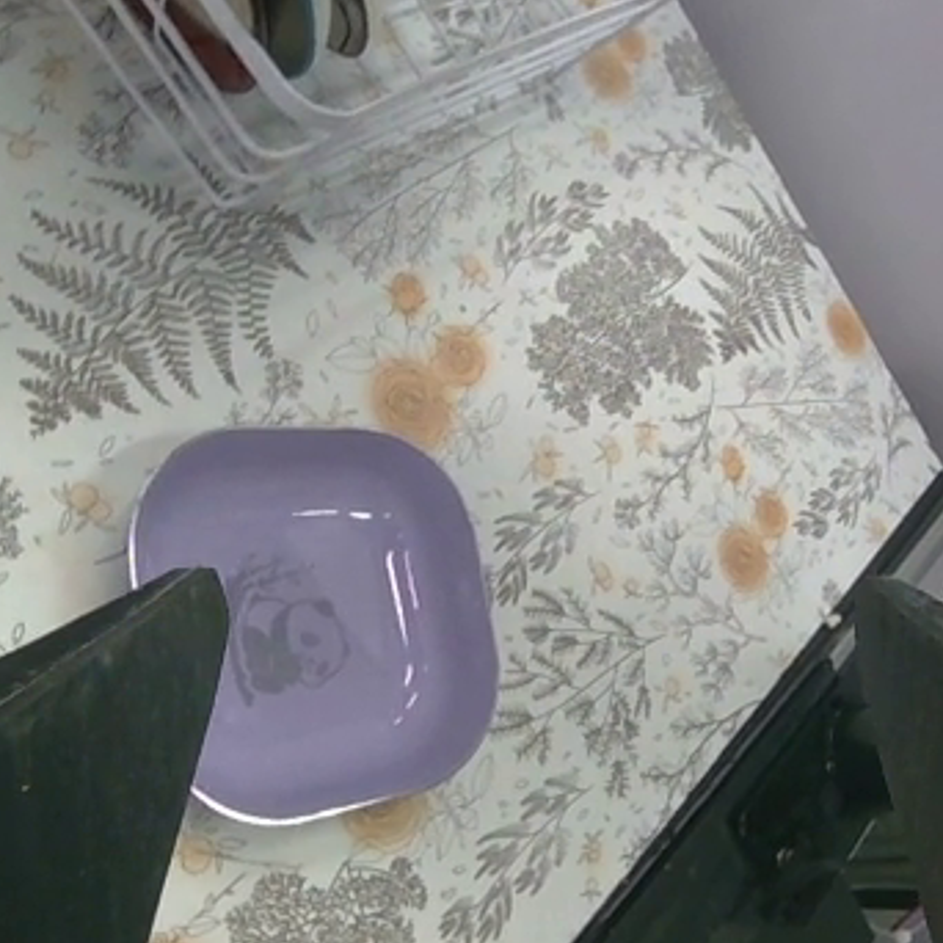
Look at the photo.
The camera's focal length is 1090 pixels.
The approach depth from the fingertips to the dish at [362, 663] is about 0.139 metres.
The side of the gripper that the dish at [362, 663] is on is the left.
